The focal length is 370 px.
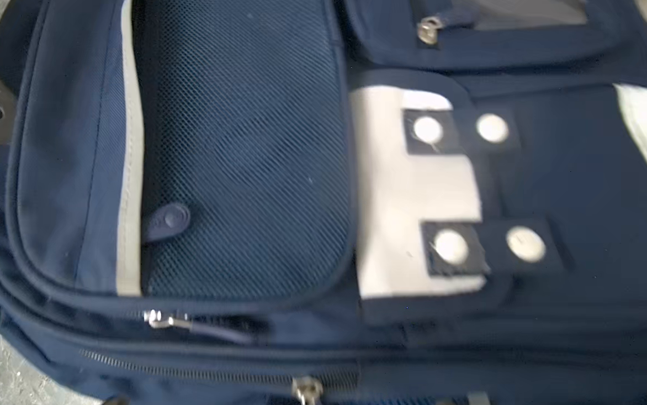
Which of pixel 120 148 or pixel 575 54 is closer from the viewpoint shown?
pixel 120 148

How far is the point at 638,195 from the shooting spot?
0.200 meters

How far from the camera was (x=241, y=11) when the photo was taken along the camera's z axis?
204 millimetres

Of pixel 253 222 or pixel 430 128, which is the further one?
pixel 430 128

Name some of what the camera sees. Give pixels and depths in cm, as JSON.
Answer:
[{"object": "long zip", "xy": [210, 370], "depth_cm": 15.7}]

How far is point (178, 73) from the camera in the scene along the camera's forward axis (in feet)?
0.625

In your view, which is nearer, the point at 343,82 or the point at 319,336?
the point at 319,336

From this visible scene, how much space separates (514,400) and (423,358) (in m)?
0.048

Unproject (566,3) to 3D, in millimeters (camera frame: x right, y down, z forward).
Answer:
(141, -110, 238)

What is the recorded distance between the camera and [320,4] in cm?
20.6

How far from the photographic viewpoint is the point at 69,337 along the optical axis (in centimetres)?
15.1

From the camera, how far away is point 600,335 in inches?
7.02

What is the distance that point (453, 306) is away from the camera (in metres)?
0.168

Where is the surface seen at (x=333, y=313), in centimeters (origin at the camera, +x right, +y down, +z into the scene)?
(0.3, 4.5, 16.2)

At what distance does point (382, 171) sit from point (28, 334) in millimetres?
189

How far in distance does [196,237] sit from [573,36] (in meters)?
0.230

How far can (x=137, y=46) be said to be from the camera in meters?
0.193

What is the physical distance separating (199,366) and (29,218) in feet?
0.322
